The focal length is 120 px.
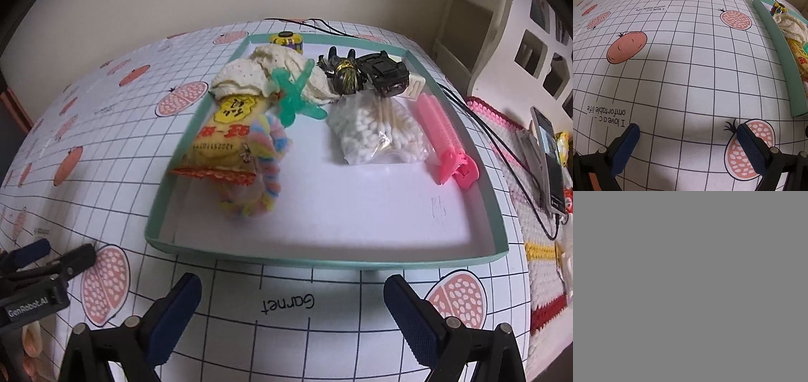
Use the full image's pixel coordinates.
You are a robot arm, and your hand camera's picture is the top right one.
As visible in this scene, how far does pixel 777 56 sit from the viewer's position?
6.11 inches

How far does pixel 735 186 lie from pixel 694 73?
136mm

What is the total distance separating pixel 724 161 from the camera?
0.10 m

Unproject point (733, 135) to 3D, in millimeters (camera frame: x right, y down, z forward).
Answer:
(44, 42, 115)

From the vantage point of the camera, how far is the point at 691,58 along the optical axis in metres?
0.15

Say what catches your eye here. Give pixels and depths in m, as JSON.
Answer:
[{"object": "fruit-print tablecloth", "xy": [668, 65], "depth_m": 0.143}, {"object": "tray", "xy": [785, 65], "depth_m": 0.138}]

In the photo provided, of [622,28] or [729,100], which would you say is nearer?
[729,100]

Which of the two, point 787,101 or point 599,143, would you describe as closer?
point 599,143

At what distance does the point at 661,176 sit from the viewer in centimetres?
9.9

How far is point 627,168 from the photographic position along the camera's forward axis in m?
0.10

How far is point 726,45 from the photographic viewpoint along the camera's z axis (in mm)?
156

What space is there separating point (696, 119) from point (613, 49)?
0.16 m

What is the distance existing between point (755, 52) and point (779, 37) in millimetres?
58

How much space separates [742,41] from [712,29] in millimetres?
51

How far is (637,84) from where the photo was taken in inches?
5.24

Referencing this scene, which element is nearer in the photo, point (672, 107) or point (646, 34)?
point (672, 107)

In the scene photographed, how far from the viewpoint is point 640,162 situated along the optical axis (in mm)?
103

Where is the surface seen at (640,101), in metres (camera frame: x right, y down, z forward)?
(-0.055, 0.007, 0.126)
